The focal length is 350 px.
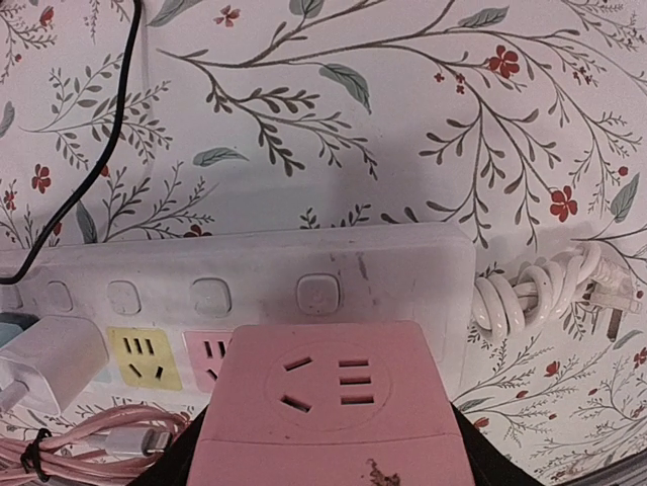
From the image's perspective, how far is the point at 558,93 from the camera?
0.428 ft

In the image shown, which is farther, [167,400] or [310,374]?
[167,400]

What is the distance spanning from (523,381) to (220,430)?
0.609ft

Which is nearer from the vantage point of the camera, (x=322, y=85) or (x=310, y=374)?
(x=310, y=374)

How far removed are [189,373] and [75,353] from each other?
5.3cm

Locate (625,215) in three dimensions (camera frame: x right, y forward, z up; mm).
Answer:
(173, 146, 15)

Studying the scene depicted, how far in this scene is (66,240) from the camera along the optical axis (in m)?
0.154

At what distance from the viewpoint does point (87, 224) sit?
0.151m

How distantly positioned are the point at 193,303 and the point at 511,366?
172 mm

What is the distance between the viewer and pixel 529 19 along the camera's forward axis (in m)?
0.121

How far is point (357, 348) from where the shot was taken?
0.093 meters

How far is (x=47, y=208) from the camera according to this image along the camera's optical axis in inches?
5.84

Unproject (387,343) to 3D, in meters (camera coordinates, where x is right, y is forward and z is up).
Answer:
(0.018, 0.095, -0.029)

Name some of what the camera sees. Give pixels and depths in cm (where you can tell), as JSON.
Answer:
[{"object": "white charger", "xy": [45, 365], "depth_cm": 9.8}, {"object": "pink cable", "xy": [90, 430]}, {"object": "pink plug", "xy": [329, 405], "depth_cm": 7.4}]

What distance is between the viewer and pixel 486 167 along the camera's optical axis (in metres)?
0.142

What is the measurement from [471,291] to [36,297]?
0.668 ft

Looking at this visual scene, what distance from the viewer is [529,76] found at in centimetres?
12.9
